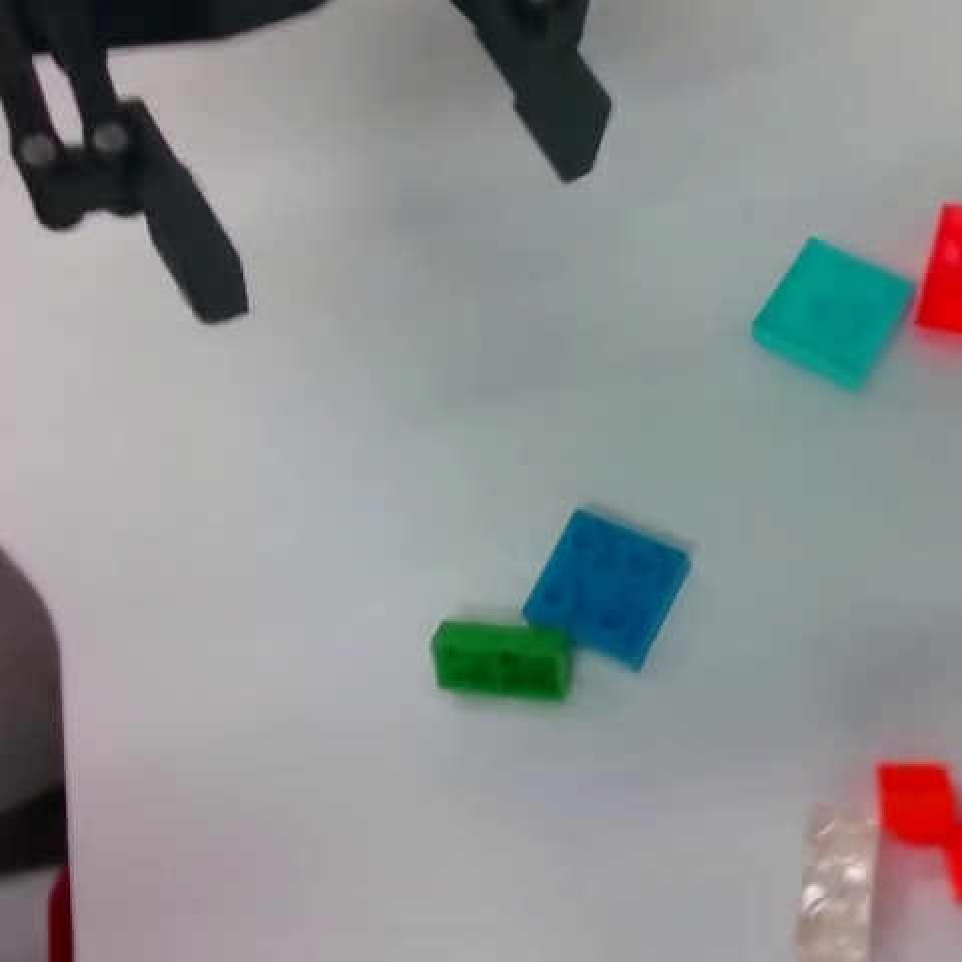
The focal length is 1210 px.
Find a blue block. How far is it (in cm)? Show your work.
Position in the image: (608, 586)
Edge pixels: (549, 559), (667, 616)
Span in pixels = √((667 − 549)² + (616 − 559)²) = 131 px
Actual span ≈ 3.2 cm
Distance = focal length × actual span ÷ span in pixels = 1210 × 3.2 ÷ 131 = 29.6 cm
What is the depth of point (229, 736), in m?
0.298
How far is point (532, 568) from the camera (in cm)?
30.5
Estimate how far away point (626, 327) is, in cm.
33.1
